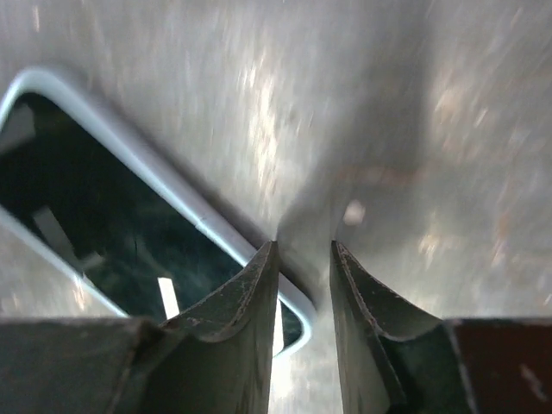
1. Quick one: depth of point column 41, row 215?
17 cm
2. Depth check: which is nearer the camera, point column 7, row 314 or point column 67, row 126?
Point column 67, row 126
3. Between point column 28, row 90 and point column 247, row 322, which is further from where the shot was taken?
Point column 28, row 90
